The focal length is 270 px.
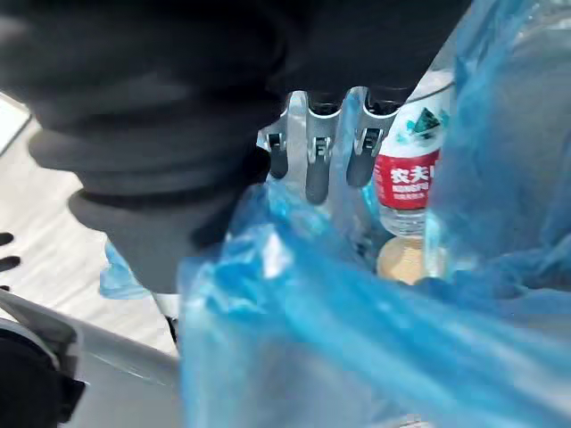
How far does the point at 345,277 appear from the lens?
78 mm

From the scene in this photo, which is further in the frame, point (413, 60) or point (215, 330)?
point (215, 330)

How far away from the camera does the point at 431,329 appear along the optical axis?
0.257ft

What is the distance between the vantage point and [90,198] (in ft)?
0.21

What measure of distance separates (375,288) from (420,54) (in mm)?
59

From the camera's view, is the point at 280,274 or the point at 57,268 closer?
the point at 280,274

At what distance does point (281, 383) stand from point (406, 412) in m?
0.04

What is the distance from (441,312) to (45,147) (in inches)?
4.15

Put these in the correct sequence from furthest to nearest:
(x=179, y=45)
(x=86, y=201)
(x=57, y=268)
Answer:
(x=57, y=268), (x=86, y=201), (x=179, y=45)

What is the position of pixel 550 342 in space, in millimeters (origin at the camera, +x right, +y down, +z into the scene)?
(77, 34, 74)

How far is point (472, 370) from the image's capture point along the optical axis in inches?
2.99

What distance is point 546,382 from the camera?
72 mm

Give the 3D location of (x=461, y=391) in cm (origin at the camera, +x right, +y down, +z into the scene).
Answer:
(5.1, 4.7, 7.4)

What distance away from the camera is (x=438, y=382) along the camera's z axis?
0.07 m

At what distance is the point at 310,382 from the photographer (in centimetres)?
8.8

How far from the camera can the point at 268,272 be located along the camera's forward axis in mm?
73

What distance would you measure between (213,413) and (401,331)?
0.06 m

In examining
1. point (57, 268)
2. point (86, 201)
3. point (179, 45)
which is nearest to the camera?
point (179, 45)

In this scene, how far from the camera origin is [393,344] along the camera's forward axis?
77 millimetres

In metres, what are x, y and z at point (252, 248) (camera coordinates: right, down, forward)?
(-0.007, 0.006, 0.071)

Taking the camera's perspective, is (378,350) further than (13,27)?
Yes
